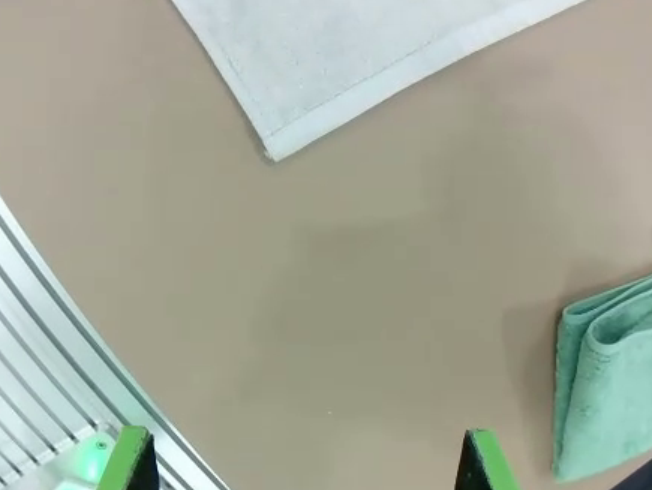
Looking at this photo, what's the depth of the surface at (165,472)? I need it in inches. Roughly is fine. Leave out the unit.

20

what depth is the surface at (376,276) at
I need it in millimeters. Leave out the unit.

344

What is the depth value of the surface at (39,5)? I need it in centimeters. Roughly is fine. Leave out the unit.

26

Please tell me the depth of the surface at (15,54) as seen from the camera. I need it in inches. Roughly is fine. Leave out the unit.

10

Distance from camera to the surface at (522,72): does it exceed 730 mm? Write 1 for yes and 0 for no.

0

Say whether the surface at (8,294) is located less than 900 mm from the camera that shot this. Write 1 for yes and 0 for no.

1

